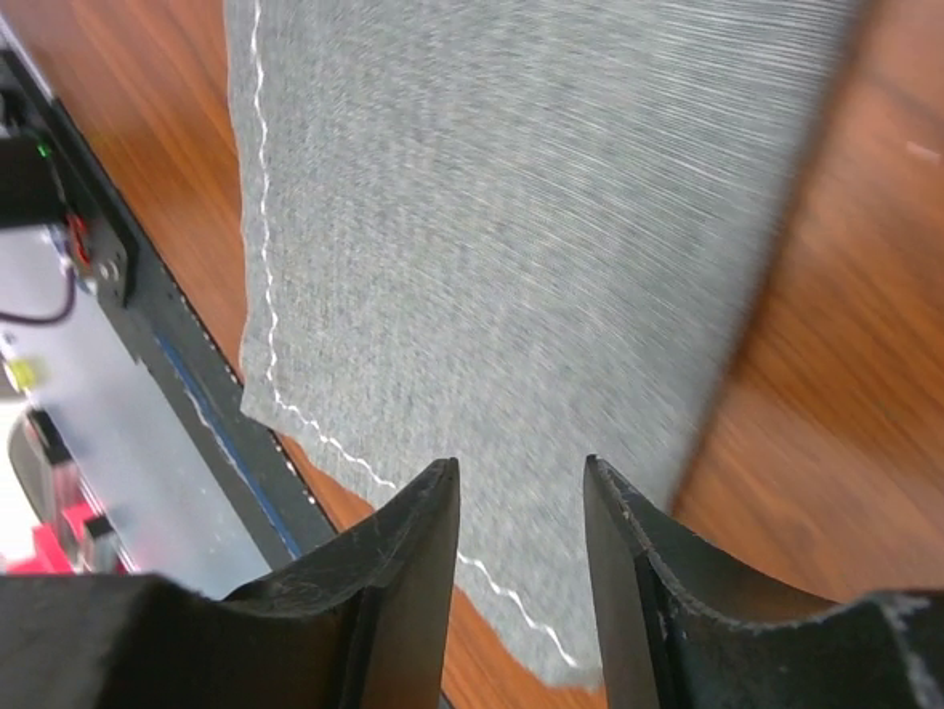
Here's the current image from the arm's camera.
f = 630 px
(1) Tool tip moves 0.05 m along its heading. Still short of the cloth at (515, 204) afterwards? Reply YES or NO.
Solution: YES.
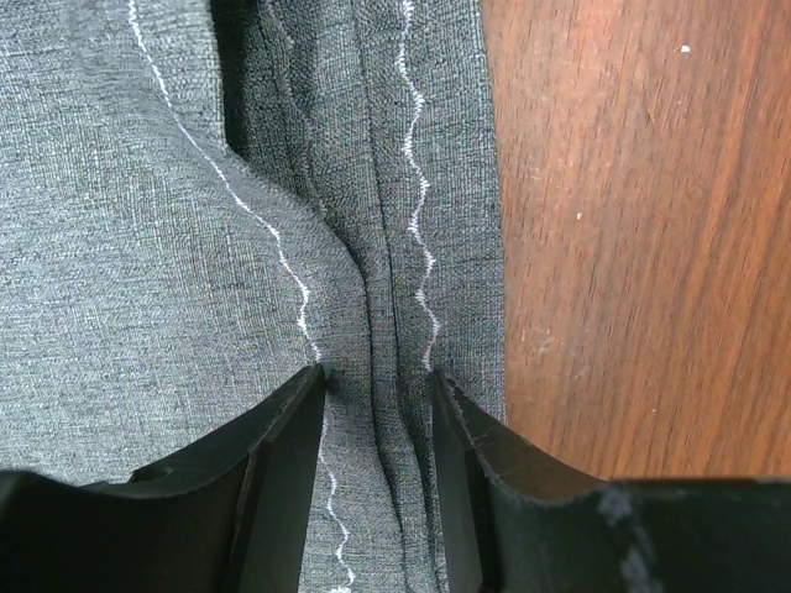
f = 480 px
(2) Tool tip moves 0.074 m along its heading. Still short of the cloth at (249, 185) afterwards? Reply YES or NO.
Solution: NO.
